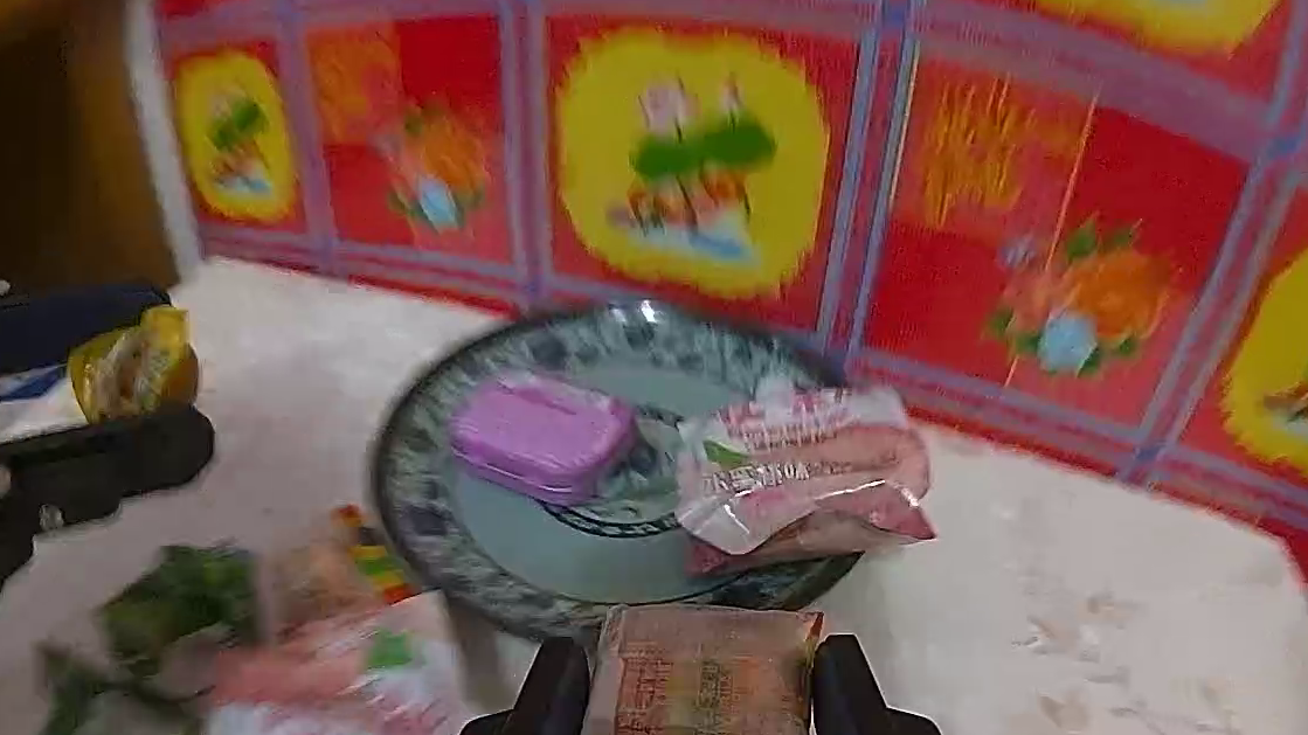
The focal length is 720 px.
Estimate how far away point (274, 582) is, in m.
0.179
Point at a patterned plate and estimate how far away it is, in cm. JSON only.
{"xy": [423, 505], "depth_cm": 21.9}
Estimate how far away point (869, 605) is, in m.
0.213
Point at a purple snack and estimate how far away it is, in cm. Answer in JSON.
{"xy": [546, 435], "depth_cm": 23.2}
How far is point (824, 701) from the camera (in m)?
0.103
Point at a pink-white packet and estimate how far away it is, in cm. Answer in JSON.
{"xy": [809, 470], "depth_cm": 19.0}
